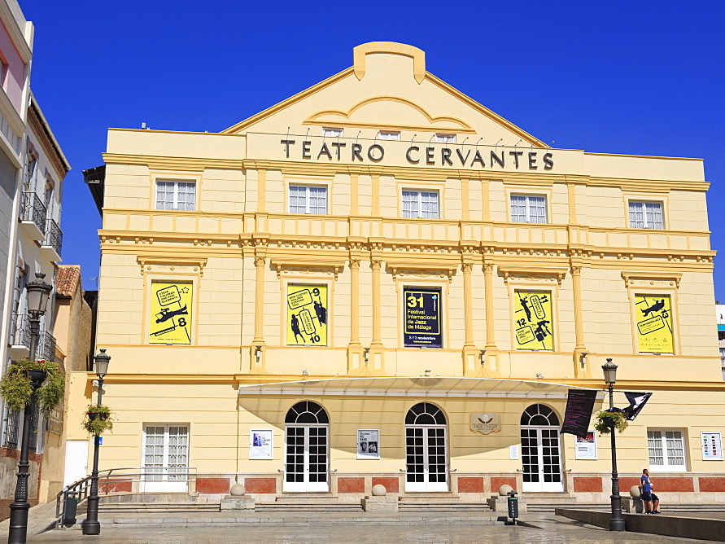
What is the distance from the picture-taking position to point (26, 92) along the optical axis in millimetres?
22889

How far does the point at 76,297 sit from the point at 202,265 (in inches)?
208

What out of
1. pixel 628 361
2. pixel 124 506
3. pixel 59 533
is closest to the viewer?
pixel 59 533

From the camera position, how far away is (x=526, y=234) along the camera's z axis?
3176cm

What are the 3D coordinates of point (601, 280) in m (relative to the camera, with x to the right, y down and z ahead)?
(8.70, 0.31, 31.87)

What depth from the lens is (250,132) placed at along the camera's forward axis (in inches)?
1230

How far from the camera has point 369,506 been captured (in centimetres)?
2618

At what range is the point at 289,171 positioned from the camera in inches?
1220

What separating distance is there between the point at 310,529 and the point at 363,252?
11.0 m

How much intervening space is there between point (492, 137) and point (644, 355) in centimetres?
967

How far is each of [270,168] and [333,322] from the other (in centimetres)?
590

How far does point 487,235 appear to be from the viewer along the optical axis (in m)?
31.4

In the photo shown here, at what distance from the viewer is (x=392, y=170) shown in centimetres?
3147

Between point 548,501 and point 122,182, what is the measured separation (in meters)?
18.1

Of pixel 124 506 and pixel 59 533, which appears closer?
pixel 59 533

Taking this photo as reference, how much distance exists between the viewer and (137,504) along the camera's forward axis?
26.6m

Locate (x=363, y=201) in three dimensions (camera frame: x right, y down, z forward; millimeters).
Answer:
(28, -2516, 31176)

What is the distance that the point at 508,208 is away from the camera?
32.0 metres

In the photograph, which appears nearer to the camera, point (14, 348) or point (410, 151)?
point (14, 348)

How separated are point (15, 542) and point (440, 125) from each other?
74.4 feet

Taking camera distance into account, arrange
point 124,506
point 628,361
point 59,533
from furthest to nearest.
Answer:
1. point 628,361
2. point 124,506
3. point 59,533

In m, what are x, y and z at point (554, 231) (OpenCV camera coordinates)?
(6.99, -1.47, 31.87)
